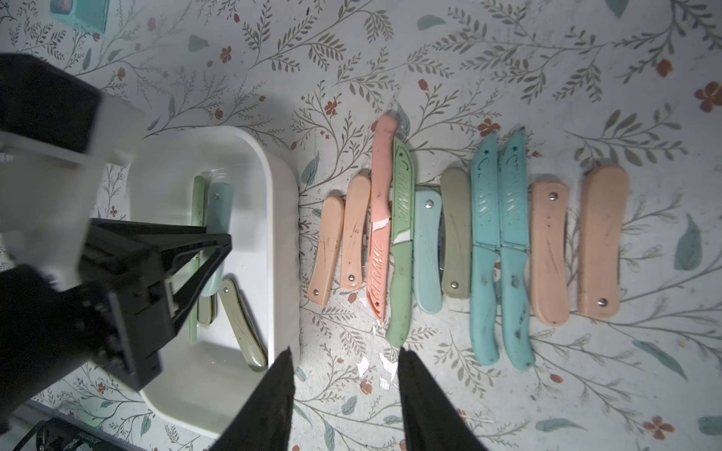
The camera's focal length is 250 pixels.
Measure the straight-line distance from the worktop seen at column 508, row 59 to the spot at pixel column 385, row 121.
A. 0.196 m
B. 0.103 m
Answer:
B
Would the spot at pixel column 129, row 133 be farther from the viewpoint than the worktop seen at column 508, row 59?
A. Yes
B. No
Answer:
B
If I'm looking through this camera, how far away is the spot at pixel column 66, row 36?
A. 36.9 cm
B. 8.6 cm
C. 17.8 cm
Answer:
A
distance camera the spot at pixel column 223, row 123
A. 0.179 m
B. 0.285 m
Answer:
B
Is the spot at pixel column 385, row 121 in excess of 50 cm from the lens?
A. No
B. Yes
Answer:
A
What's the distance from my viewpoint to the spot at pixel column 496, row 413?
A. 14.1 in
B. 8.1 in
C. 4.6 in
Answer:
B
